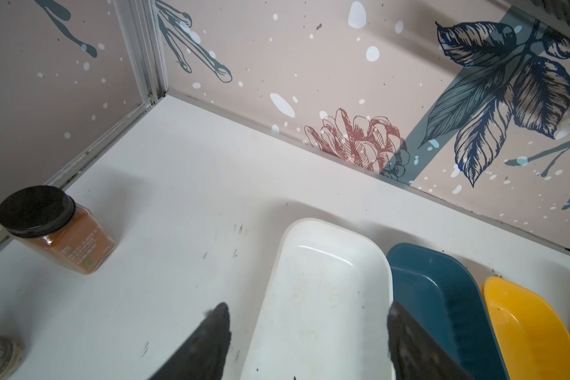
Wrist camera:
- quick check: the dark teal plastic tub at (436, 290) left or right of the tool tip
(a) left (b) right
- b
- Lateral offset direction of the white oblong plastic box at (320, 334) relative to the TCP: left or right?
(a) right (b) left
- a
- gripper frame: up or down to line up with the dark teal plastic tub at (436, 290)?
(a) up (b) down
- b
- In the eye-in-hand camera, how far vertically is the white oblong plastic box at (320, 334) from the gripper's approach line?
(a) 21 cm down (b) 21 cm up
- a
